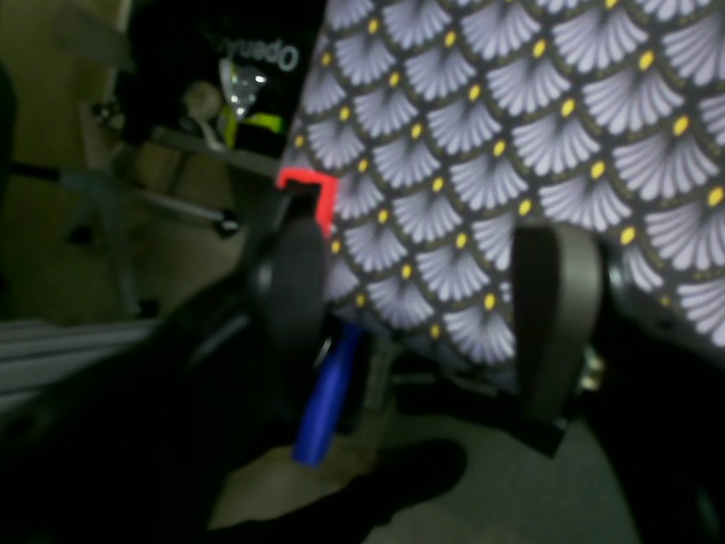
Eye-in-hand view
Relative to the camera, the red clip at 326,196 sits at a depth of twenty-three centimetres.
Measured from the camera, the spot at pixel 107,145 is one hundred forty-eight centimetres away.
The spot at pixel 721,366 is at a depth of six centimetres.
Along the camera's viewing axis, the spot at pixel 437,191 is twenty centimetres out.
The camera is separated from the spot at pixel 398,420 by one hundred eighteen centimetres.
The segment joining the red clip at 326,196 and the spot at pixel 107,145 has a length of one hundred forty-eight centimetres.
Along the optical axis, the spot at pixel 157,231 lies beyond the spot at pixel 404,249 by one hundred forty-one centimetres.
The spot at pixel 666,123 lies at roughly fifteen centimetres from the camera.
